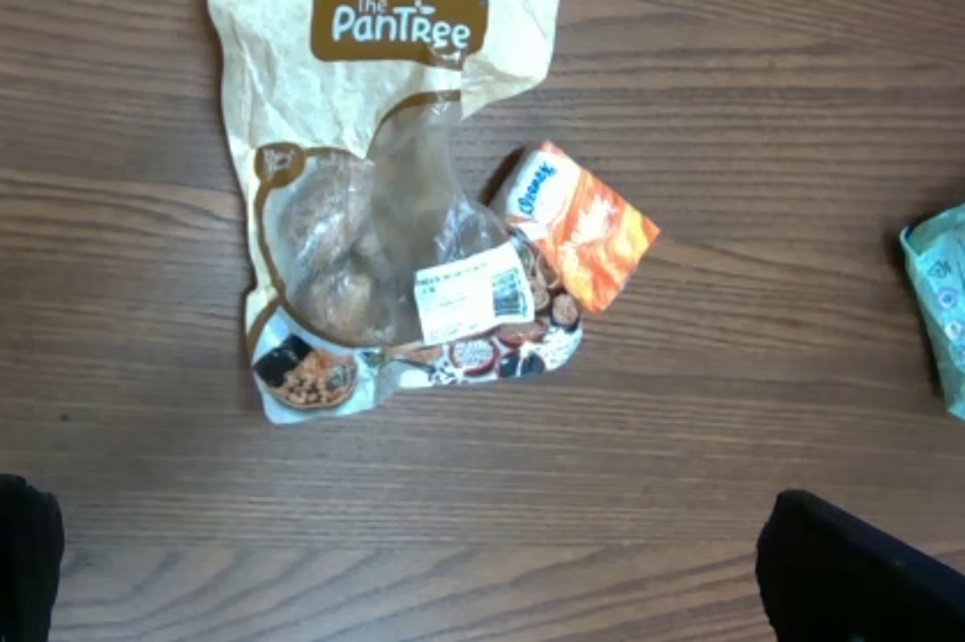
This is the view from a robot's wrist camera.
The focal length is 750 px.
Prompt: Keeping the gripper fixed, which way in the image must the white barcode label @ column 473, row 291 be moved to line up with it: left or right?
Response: left

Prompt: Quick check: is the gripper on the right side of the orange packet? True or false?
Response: false

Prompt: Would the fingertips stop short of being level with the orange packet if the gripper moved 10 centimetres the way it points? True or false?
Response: true

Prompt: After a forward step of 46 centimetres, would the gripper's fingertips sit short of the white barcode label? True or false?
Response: false

